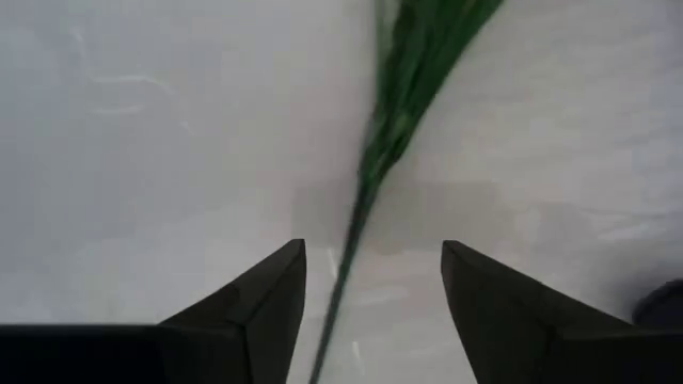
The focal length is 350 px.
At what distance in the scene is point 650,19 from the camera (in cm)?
15.7

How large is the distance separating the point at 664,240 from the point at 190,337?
210mm

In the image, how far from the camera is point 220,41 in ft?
0.600

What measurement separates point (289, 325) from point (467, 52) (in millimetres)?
151

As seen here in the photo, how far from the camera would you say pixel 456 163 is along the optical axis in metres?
0.173

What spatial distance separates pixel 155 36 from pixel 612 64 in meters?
0.231

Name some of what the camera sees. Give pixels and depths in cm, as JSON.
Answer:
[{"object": "green stem", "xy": [400, 107], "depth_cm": 16.5}]

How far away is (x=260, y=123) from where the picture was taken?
184 millimetres

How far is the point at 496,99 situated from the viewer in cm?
16.8

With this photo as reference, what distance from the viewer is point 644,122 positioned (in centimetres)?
16.1

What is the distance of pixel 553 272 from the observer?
0.563 ft

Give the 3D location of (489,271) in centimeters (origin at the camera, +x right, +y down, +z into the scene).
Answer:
(3.4, 1.8, 8.0)

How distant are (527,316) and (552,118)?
0.445 feet

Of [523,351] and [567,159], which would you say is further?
[567,159]

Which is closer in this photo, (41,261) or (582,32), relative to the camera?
(582,32)

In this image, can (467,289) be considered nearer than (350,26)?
Yes

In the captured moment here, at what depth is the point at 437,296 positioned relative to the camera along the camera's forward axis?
7.10 inches

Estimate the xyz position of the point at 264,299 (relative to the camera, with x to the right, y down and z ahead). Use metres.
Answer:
(-0.015, 0.020, 0.067)
